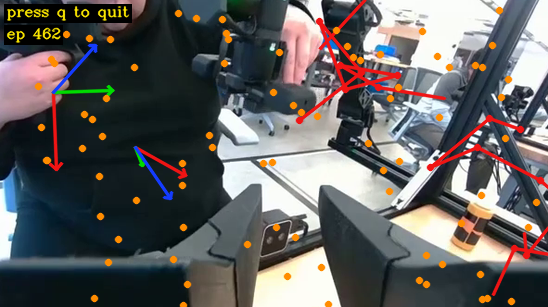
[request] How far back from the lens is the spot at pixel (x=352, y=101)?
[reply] 75.9 cm.
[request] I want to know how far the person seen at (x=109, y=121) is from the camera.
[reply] 41.8 cm.
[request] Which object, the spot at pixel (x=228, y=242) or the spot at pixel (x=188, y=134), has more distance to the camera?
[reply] The spot at pixel (x=188, y=134).
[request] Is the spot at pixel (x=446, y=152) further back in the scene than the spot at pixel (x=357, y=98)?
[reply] No.
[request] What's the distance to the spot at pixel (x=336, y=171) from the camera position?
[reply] 283.2 cm.
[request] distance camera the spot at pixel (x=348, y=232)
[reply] 7.9 cm.
